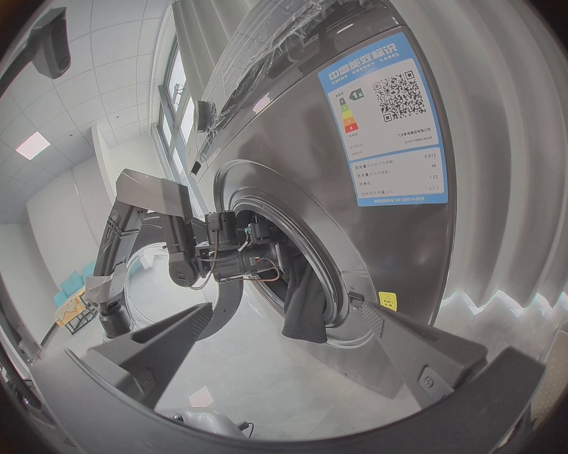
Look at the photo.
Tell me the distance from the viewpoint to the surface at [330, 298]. 230 mm.
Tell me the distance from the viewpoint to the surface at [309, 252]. 215 mm.
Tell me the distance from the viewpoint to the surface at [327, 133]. 112 mm.
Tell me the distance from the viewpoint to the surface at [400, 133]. 76 mm.
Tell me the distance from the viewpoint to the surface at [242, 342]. 670 mm.
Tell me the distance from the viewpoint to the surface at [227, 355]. 614 mm.
